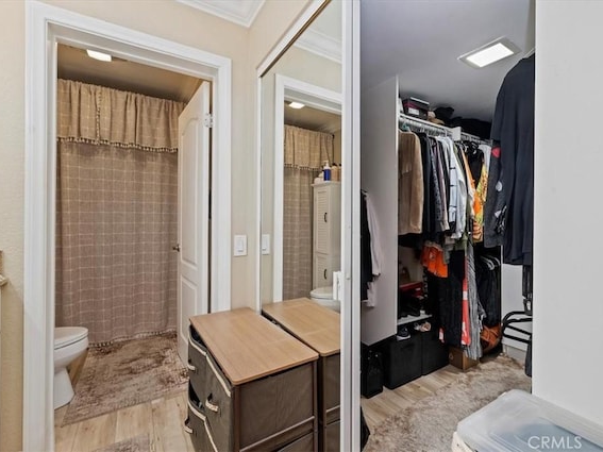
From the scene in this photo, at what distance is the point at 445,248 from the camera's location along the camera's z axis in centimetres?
91

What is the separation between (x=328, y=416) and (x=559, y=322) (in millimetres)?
923

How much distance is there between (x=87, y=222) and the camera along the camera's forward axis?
272 centimetres

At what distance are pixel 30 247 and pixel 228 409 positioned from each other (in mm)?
1201

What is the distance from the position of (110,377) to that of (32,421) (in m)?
0.98

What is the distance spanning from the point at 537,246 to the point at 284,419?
3.32 feet

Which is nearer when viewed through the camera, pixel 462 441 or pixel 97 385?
pixel 462 441

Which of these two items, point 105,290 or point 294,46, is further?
point 105,290

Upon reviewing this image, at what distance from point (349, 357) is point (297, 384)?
24cm

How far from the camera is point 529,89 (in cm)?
61

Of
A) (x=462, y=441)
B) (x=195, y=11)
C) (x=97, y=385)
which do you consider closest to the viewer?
(x=462, y=441)

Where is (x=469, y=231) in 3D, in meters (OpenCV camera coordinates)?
(0.47, 0.02, 0.80)

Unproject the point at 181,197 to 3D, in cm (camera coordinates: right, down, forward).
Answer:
(-109, -26, 258)

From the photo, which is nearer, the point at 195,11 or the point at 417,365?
the point at 417,365

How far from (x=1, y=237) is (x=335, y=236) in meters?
1.52

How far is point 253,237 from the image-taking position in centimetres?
185

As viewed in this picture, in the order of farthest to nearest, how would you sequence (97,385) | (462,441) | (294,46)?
(97,385), (294,46), (462,441)

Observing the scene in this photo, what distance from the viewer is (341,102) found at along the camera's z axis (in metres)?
1.08

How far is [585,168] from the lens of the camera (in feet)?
1.47

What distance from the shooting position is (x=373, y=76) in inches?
43.4

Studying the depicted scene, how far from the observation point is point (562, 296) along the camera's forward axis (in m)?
0.47

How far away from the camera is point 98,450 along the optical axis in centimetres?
151

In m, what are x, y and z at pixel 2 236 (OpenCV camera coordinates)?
(-1.37, 0.05, 1.30)
